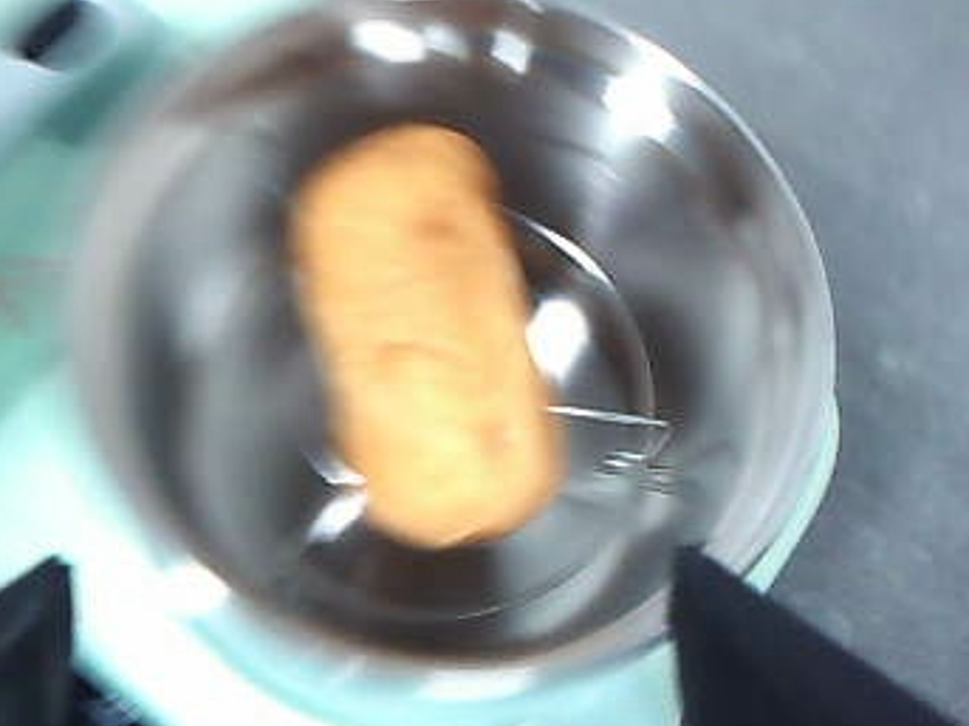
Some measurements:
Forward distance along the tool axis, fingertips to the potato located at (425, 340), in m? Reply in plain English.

Along where the gripper points, the separation between its tips and the potato located at (425, 340) is 0.127m.

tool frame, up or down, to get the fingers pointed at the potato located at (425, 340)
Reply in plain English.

In the gripper's own frame, the vertical direction toward the potato located at (425, 340) is down.

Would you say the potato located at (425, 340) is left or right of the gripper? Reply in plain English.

The side of the gripper that the potato located at (425, 340) is on is the right.

